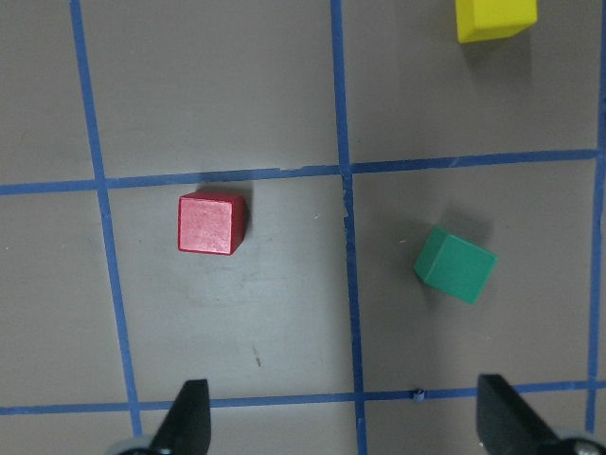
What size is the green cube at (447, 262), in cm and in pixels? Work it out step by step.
Actual size: about 6.3 cm
Edges: (423, 250), (485, 282)
Size in the image = sqrt((485 - 423)^2 + (282 - 250)^2) = 70 px
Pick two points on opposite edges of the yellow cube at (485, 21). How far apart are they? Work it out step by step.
Actual size: about 6.4 cm
Edges: (457, 21), (536, 21)
Size in the image = 536 - 457 = 79 px
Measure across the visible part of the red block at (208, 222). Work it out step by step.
Actual size: about 6.5 cm
Edges: (178, 220), (245, 225)
Size in the image = sqrt((245 - 178)^2 + (225 - 220)^2) = 67 px
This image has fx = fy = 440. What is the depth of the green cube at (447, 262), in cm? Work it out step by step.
Distance from the camera = focal length * actual size / size in the image = 440 * 6.3 / 70 = 39.6 cm
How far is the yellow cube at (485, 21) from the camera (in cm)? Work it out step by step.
Distance from the camera = focal length * actual size / size in the image = 440 * 6.4 / 79 = 35.6 cm
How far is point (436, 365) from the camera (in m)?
0.464
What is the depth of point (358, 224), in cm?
43.7
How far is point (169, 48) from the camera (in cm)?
40.6
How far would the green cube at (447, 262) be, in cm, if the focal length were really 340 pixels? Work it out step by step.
Distance from the camera = focal length * actual size / size in the image = 340 * 6.3 / 70 = 30.6 cm
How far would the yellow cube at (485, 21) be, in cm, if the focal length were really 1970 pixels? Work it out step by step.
Distance from the camera = focal length * actual size / size in the image = 1970 * 6.4 / 79 = 159.6 cm
